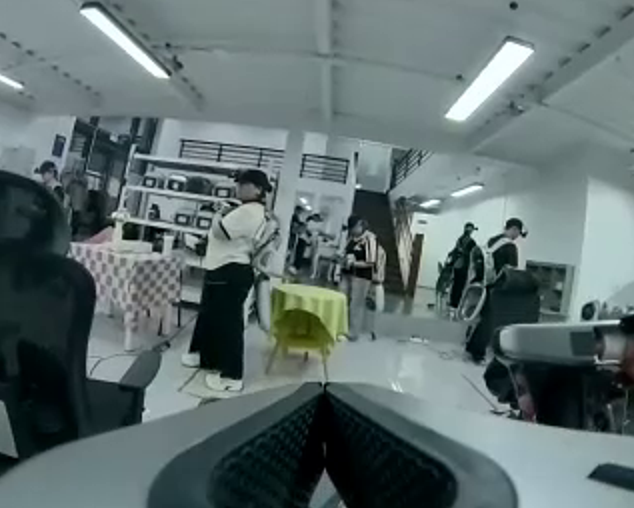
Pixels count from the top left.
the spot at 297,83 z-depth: 3.2 metres
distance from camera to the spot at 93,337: 2.3 metres
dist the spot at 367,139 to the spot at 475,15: 2.3 metres
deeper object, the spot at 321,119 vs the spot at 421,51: The spot at 321,119
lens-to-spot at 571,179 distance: 3.1 metres
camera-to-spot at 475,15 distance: 1.6 metres
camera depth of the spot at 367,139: 3.9 metres
